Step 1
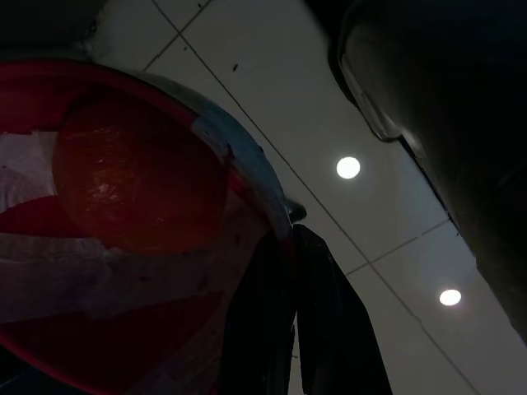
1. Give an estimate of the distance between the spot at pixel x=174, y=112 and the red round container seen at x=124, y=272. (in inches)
4.6 in
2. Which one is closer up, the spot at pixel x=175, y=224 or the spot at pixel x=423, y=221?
the spot at pixel x=175, y=224
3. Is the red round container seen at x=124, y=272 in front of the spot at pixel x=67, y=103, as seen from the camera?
no
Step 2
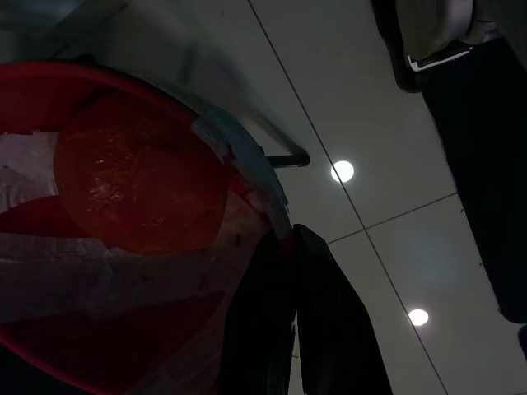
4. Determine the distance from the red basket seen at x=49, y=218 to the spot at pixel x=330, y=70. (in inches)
24.0 in
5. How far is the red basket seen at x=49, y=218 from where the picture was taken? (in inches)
6.9 in
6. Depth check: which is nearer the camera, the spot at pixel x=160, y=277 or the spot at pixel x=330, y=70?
the spot at pixel x=160, y=277
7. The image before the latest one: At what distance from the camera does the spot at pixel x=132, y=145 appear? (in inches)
5.5 in
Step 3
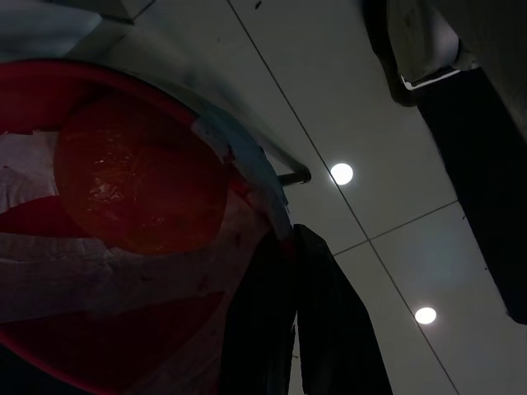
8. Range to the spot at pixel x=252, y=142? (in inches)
3.9 in
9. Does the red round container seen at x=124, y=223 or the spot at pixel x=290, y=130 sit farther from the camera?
the spot at pixel x=290, y=130
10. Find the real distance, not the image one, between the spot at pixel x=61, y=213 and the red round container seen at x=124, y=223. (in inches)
1.2 in
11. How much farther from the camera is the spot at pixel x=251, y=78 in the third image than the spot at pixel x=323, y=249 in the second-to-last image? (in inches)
23.7 in
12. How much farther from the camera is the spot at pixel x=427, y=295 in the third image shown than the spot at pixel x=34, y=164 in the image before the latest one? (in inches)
25.8 in
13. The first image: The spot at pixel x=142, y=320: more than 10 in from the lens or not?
no
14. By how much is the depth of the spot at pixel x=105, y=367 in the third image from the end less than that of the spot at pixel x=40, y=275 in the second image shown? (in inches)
1.3 in
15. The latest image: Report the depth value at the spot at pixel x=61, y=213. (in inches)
6.3 in
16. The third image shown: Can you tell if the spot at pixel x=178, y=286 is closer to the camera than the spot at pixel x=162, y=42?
yes
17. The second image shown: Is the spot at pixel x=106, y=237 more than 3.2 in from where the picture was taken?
yes
